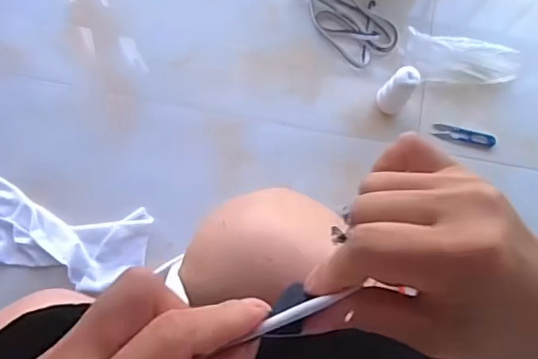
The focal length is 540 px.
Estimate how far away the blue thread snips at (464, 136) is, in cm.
85.2
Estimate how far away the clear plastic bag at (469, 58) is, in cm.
85.2
